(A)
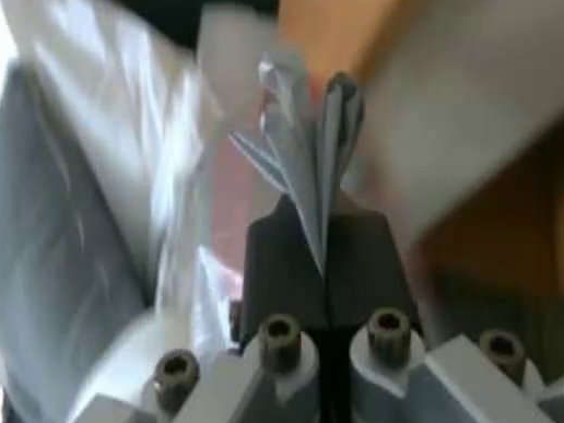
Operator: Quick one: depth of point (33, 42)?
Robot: 689 millimeters
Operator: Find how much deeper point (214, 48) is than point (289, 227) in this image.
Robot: 559 millimeters
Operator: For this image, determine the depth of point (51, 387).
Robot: 662 millimeters
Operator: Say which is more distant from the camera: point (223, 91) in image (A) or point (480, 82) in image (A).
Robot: Point (223, 91) in image (A)
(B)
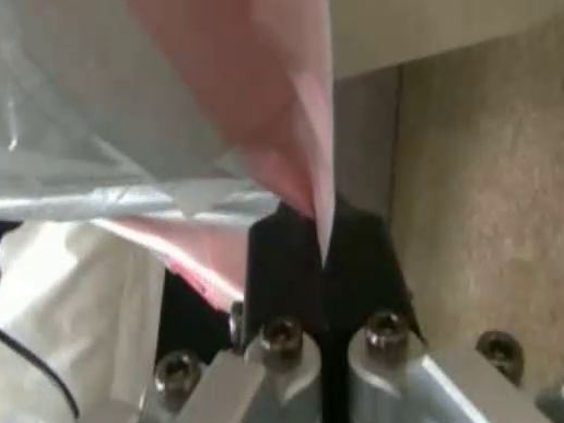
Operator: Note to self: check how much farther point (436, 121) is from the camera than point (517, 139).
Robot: 112 millimeters
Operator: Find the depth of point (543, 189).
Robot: 527 millimeters
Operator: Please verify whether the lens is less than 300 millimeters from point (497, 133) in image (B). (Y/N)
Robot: N
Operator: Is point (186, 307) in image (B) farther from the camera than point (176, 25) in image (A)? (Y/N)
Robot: N
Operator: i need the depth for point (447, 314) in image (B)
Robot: 618 millimeters
